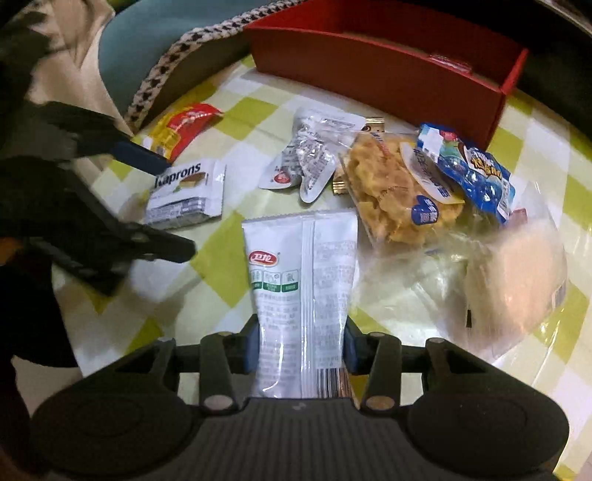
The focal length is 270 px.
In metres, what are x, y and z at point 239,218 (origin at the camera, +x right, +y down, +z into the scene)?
(-0.047, -0.031, 0.213)

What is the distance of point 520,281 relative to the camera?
4.18 inches

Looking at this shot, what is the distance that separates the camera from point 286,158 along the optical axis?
8.26 inches

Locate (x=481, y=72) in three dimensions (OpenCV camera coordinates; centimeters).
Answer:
(23.4, -23.6, 23.2)

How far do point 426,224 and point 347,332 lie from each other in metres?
0.074

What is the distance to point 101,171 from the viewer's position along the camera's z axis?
293mm

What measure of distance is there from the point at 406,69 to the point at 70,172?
9.43 inches

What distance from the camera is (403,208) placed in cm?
14.6

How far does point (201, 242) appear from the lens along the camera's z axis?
8.48 inches

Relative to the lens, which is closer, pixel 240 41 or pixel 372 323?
pixel 372 323

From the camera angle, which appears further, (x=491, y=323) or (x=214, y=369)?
(x=491, y=323)

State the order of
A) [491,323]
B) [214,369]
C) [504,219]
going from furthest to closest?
[504,219] > [491,323] > [214,369]

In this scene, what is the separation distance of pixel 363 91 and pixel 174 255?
0.216 meters

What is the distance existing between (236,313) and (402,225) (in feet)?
0.414

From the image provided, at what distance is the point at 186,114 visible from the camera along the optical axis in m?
0.255

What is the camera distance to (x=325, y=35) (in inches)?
7.39

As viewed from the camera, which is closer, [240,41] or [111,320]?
[111,320]

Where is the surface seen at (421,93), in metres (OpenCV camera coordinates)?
(0.099, -0.132, 0.176)

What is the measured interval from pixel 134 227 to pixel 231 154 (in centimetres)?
14.2

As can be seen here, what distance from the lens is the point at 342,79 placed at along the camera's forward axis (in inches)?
8.88

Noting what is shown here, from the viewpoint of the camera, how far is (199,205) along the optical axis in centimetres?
20.8

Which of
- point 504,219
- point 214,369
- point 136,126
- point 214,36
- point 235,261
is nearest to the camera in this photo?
point 214,369

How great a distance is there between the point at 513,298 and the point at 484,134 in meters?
0.131
